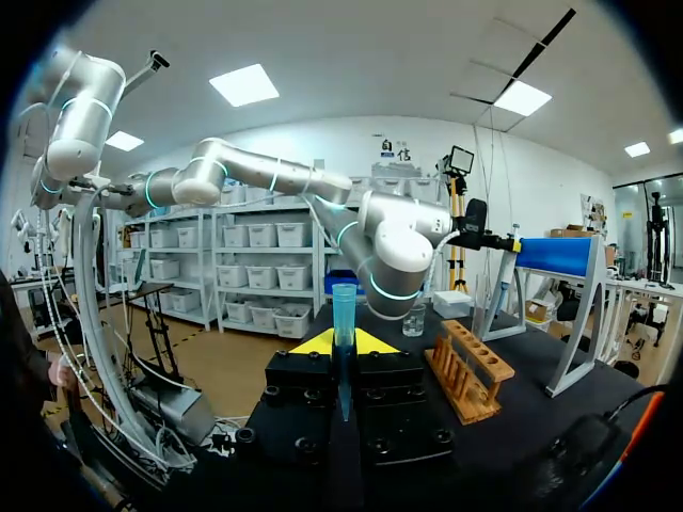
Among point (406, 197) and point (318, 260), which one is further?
point (318, 260)

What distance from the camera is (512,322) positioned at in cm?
54.4

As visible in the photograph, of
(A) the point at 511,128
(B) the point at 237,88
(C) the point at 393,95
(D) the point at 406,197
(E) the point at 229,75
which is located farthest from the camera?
(A) the point at 511,128

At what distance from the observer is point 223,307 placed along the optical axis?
2.381 m

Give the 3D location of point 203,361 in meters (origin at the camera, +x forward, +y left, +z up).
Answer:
(1.493, 1.245, -0.976)

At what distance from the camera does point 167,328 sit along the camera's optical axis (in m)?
1.095

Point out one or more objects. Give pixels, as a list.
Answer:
- blue tube (343, 309)

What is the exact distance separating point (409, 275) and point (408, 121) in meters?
2.804

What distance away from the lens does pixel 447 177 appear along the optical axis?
184.4 cm

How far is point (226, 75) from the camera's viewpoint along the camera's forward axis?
4.715ft

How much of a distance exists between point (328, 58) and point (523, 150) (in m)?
2.986

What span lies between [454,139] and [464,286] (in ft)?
6.126

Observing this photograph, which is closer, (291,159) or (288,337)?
(288,337)

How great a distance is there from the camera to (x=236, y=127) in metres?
2.562

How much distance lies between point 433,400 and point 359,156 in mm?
2625

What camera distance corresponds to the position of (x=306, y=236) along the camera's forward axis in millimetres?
2216

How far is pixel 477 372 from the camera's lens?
0.345 metres

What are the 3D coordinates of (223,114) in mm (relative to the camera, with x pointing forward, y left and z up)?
(2190, 1569, 1723)
